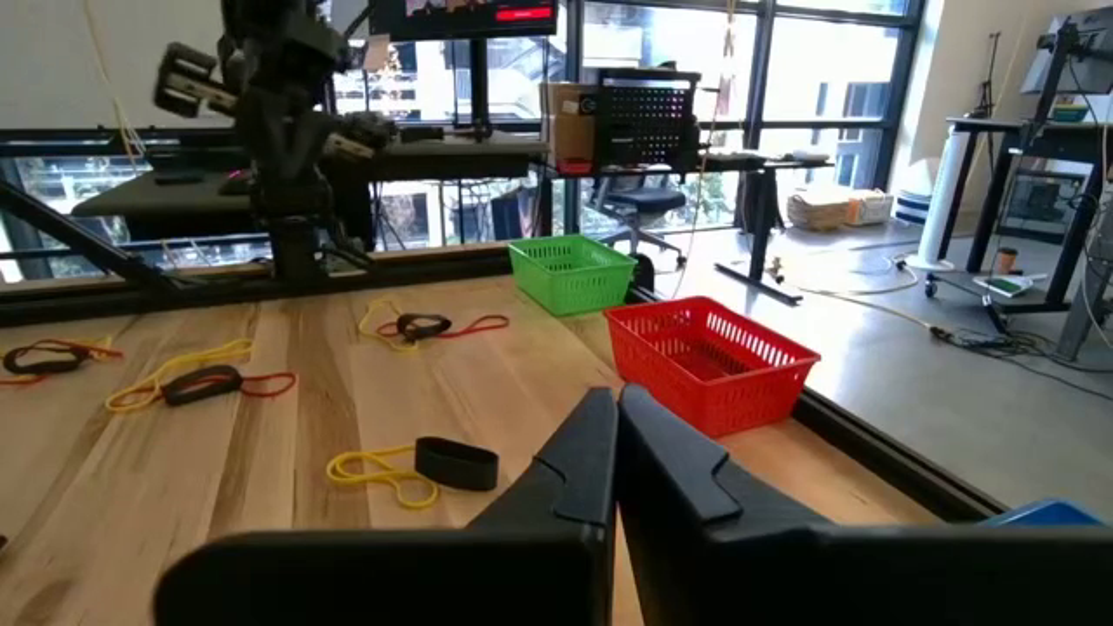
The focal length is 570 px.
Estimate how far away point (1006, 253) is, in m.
3.177
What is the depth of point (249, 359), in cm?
52.8
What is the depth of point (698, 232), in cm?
406.7
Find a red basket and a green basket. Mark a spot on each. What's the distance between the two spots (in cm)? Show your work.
Red basket: pixel (693, 336), depth ≈ 53.3 cm
Green basket: pixel (574, 275), depth ≈ 61.8 cm
Difference in the image plane ≈ 12.7 cm
Depth difference = 61.8 − 53.3 = 8.5 cm
Total distance = √(difference in the image plane² + depth difference²) = √(12.7² + 8.5²) = 15.3 cm
